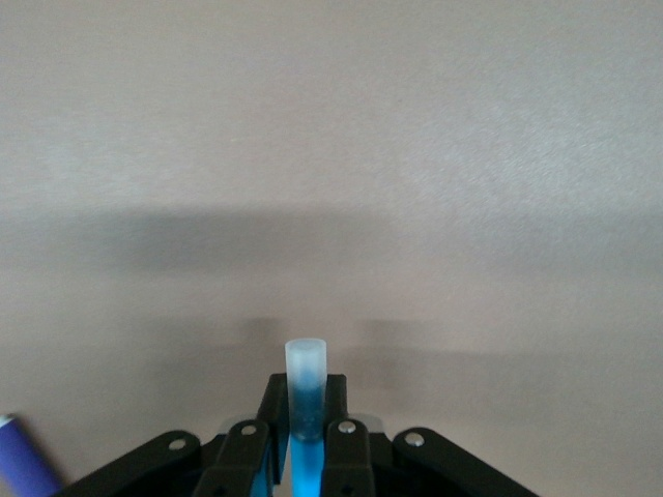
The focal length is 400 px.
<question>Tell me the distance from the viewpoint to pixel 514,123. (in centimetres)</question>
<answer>I'd say 18.4 centimetres.</answer>
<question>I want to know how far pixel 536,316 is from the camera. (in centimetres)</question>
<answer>The depth is 19.3 centimetres.</answer>
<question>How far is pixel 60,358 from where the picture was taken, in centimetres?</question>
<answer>Maybe 21.0 centimetres.</answer>
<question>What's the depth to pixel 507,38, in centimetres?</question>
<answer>It's about 18.0 centimetres away.</answer>
